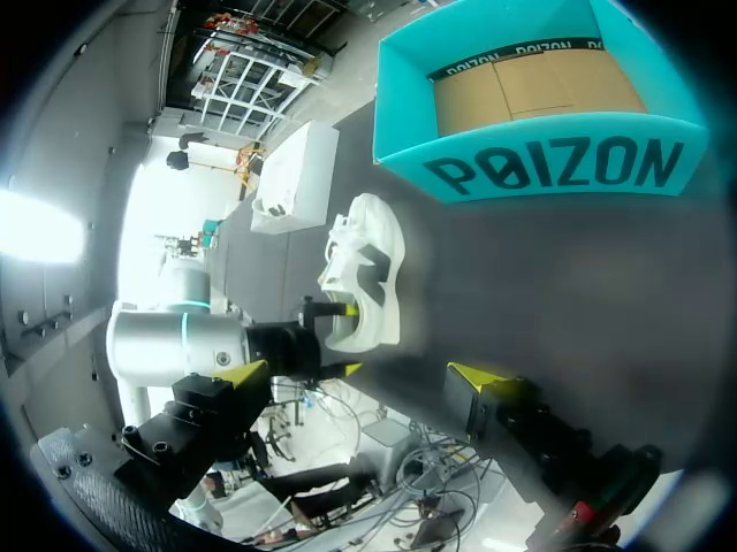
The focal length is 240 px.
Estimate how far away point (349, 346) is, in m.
0.384
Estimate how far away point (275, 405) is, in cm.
198.1
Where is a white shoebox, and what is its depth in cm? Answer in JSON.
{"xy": [282, 192], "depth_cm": 67.8}
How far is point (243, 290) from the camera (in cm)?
122.0
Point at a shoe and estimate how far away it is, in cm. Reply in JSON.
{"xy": [364, 250], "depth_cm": 40.0}
